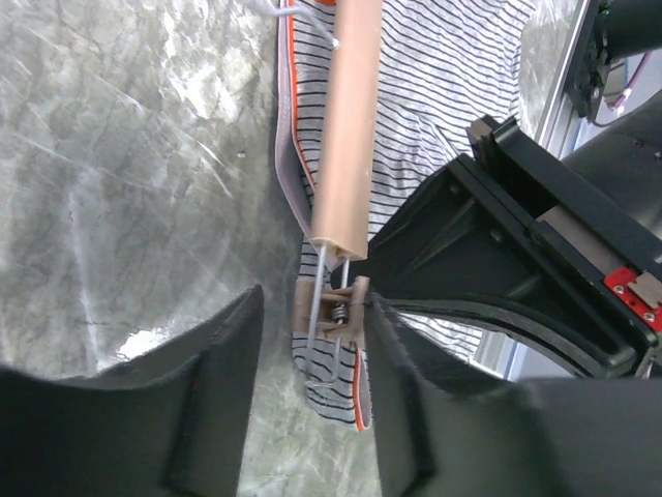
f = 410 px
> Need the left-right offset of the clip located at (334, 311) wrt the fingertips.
0.3 inches to the right
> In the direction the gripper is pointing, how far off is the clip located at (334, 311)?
0.3 inches
